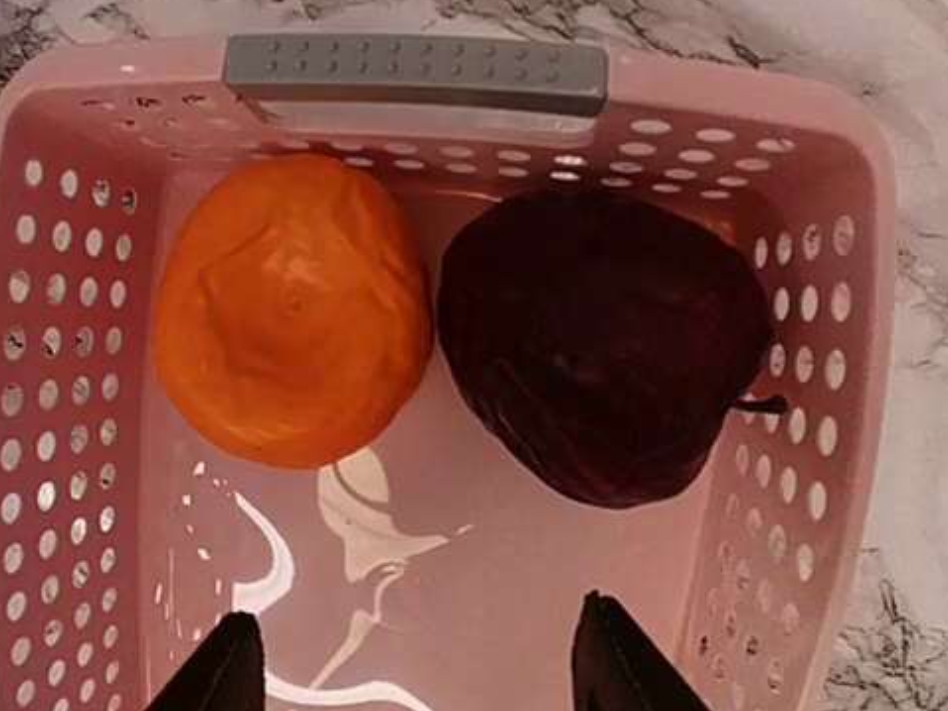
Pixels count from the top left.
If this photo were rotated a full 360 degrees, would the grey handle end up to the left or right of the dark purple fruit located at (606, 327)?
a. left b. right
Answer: a
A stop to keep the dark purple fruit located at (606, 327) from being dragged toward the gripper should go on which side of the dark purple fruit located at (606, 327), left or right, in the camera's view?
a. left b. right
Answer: a
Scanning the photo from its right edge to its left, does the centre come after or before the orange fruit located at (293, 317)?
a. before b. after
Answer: a
